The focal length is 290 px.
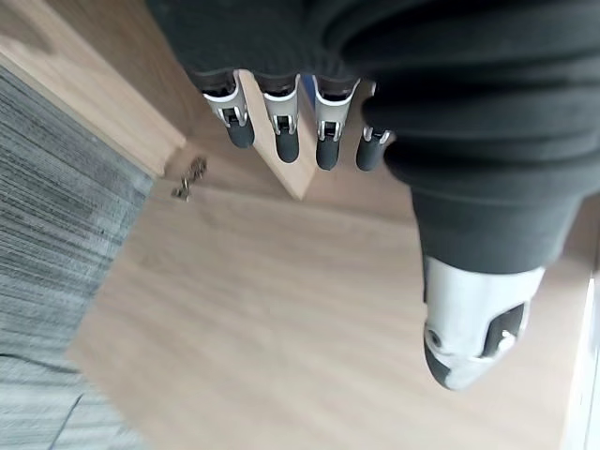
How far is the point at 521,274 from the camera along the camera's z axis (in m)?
0.06

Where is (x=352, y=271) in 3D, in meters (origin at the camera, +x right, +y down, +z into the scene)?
(0.066, 0.043, 0.424)

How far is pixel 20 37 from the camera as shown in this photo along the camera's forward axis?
43.3 cm

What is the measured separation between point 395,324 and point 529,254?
347 millimetres

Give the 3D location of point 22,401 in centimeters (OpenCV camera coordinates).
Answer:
(-59.2, 33.2, 60.0)

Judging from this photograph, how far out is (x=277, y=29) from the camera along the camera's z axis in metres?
0.07

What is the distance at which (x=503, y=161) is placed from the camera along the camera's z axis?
5.2 centimetres

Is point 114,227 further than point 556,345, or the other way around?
point 114,227

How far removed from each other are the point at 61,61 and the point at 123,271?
389 millimetres

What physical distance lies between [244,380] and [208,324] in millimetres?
112

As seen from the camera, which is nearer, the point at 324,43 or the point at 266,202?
the point at 324,43

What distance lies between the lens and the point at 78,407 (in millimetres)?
699

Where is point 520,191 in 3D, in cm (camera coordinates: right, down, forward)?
(3.8, -0.9, 5.2)

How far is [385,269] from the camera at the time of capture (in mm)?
406

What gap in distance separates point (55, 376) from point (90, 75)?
63.1 cm

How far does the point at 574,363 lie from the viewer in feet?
0.99

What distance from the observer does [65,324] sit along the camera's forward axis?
0.64 m

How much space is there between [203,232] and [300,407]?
0.34m

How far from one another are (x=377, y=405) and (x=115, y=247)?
668mm

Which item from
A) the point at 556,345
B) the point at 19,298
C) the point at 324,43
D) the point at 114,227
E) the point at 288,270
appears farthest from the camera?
the point at 114,227

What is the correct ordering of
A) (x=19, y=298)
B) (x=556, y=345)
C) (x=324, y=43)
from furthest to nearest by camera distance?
(x=19, y=298) > (x=556, y=345) > (x=324, y=43)

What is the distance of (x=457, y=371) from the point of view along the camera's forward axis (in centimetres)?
8.6

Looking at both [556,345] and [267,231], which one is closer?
[556,345]
